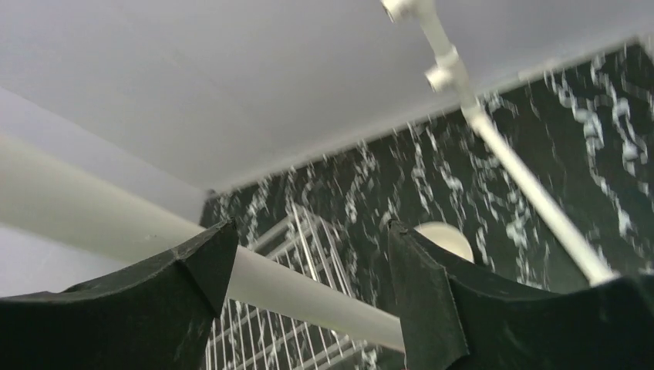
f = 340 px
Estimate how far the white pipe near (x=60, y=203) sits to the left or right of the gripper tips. From here, 0.082 m to the left.
